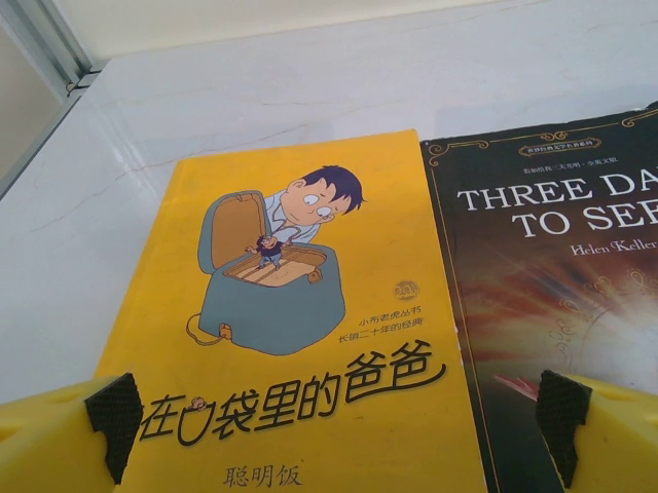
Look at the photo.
the yellow paperback near (299, 340) camera distance (meters)	0.15
point (488, 377) depth value (meters)	0.14
point (336, 153) z-depth (meters)	0.22
distance from point (502, 347) to point (336, 153) (meters)	0.13
